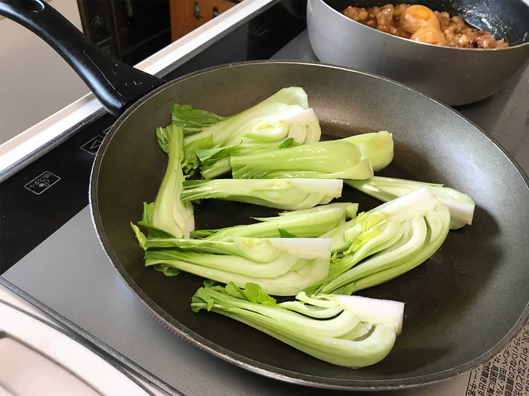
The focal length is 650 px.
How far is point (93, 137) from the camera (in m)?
0.483
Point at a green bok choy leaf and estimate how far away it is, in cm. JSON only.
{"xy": [247, 260], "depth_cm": 40.3}
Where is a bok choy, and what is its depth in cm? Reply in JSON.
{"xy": [313, 321], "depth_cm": 37.4}
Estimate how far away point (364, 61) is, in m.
0.530
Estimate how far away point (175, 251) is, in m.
0.404
